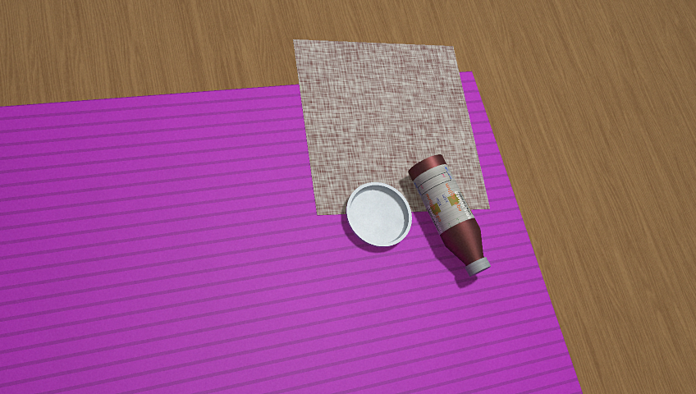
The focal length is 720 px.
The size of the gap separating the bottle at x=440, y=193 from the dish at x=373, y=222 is 19 mm.
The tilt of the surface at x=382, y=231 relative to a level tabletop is 0°.
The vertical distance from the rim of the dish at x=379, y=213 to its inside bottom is 11 mm.
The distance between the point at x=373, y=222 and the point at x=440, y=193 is 93 mm.
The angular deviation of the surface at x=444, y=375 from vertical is 90°.
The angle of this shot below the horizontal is 62°.
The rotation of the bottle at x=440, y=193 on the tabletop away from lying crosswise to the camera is 64°.
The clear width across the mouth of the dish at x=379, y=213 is 79 mm.
